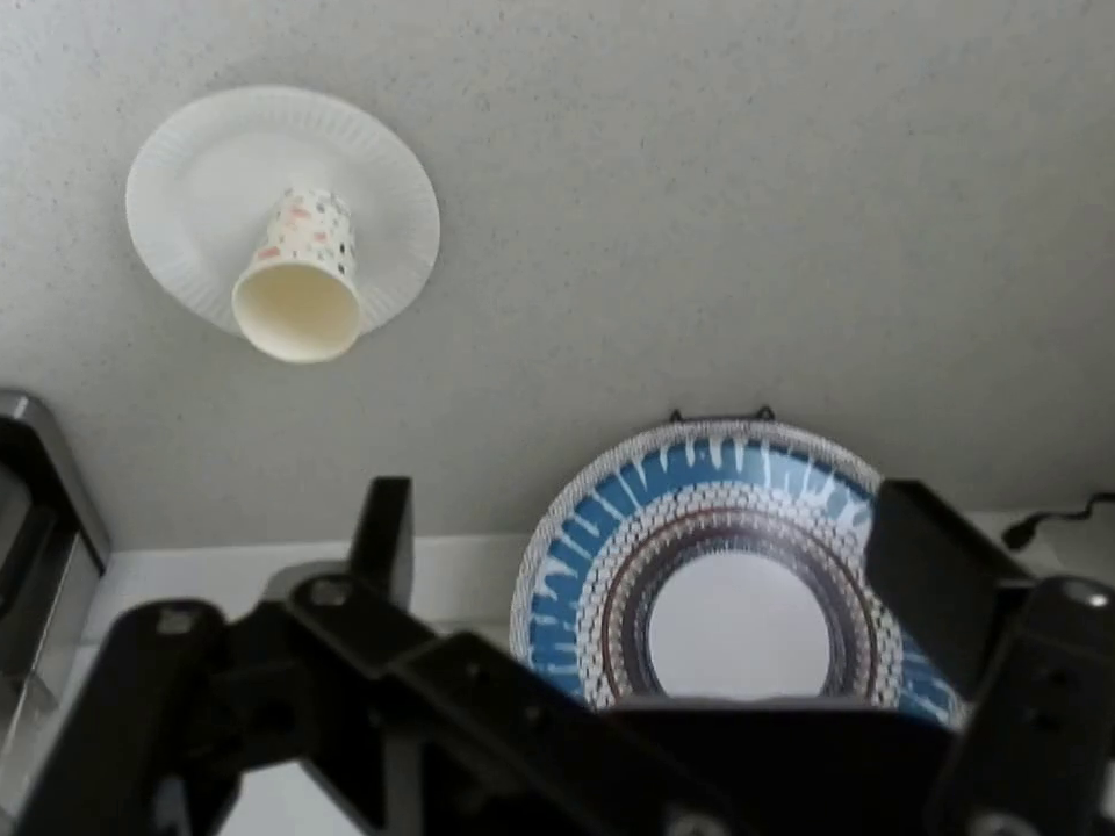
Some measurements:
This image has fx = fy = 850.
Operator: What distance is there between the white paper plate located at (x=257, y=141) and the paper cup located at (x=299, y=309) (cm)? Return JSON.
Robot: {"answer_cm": 12.6}
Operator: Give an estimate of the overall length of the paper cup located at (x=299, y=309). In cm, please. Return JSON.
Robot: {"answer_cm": 12.5}
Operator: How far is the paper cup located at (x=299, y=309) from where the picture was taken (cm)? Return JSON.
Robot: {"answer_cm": 56.6}
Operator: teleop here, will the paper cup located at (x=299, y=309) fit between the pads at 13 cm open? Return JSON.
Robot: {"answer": true}
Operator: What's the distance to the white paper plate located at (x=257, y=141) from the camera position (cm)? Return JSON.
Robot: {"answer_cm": 58.8}
